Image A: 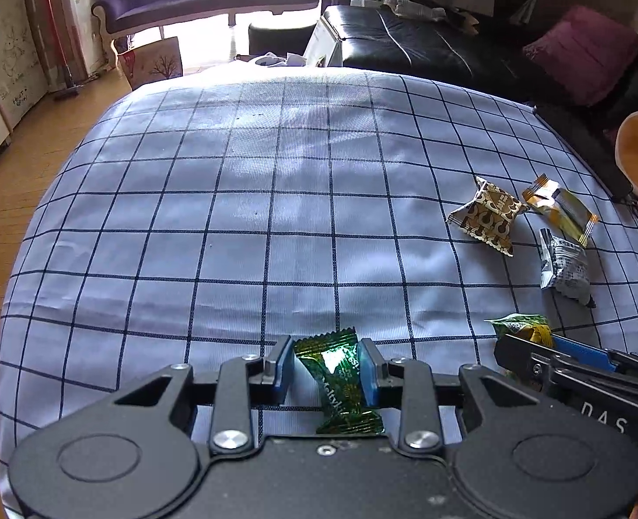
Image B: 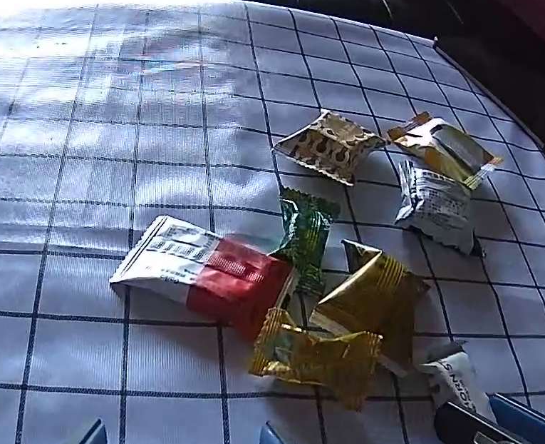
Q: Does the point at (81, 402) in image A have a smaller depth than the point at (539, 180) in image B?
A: yes
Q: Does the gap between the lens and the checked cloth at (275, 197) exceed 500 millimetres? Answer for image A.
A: no
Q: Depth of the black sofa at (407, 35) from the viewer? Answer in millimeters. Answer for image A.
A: 1177 millimetres
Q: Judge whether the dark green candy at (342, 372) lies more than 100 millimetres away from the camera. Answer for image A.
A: yes
